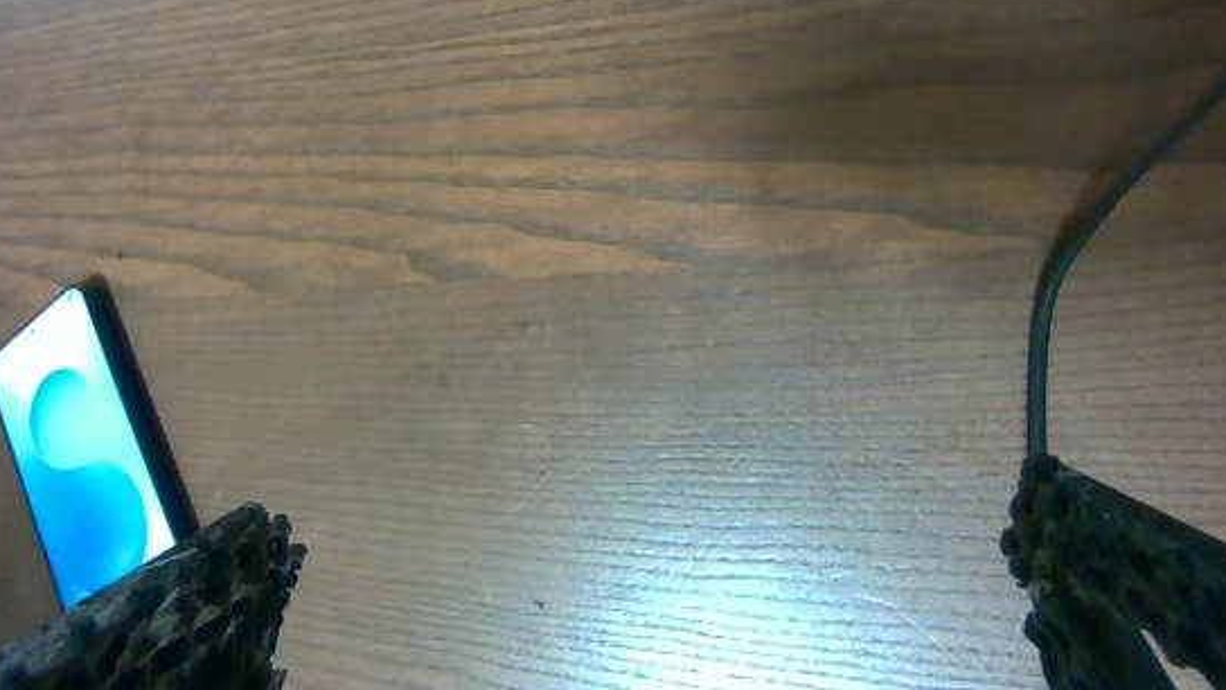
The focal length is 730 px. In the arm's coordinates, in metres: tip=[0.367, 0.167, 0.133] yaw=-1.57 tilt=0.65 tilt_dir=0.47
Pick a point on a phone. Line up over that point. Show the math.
Phone: pixel (109, 501)
Spot straight below the gripper: (768, 456)
Offset right in the picture ≈ -0.272 m
Offset up in the picture ≈ -0.030 m
Picture right, in the arm's axes = (cos(yaw), sin(yaw)) = (cos(-1.57), sin(-1.57)) = (0.001, -1.000)
Picture up, in the arm's axes = (-sin(yaw), cos(yaw)) = (1.000, 0.001)
Move = offset right × picture right + offset up × picture up = -0.272 × (0.001, -1.000) + (-0.030) × (1.000, 0.001) = (-0.030, 0.272) m
Goal = tip + move = (0.367, 0.167) + (-0.030, 0.272) = (0.337, 0.439) m
Distance to move = √((-0.030)² + 0.272²) = 0.274 m
Lined up before moving (within 0.02 m)? 0.274 ≥ 0.02, so no
